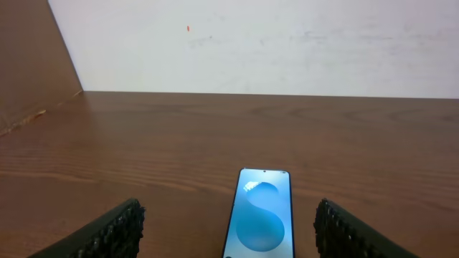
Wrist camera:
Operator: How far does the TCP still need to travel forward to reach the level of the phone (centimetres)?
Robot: approx. 12.2 cm
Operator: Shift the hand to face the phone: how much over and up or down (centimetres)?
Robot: right 3.5 cm, down 14.6 cm
